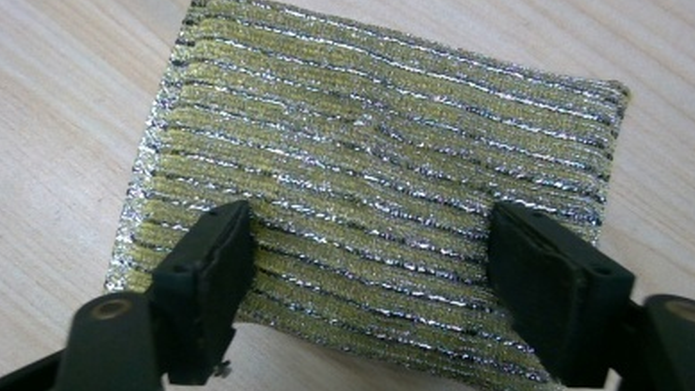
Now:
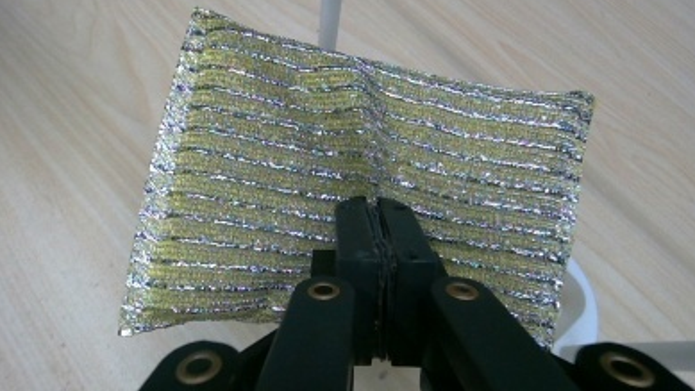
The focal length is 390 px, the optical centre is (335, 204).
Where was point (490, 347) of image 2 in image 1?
on the gripper
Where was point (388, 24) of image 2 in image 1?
out of view
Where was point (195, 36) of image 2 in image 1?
moved
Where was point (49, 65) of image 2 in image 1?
out of view
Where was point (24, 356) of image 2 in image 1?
out of view
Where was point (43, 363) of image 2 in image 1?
out of view
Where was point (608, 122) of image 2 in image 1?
out of view
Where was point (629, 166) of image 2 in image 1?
out of view
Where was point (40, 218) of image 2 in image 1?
out of view
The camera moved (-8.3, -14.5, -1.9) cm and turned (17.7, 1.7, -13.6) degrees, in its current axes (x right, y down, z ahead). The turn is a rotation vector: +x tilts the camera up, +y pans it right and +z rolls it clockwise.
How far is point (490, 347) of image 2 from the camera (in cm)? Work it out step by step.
Same point in image 1: it moves with the camera, so can't triangulate
Depth by eye ~ 5.7 cm
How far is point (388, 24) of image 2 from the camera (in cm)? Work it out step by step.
Same point in image 1: out of view, so can't triangulate
Depth by eye ~ 23.4 cm
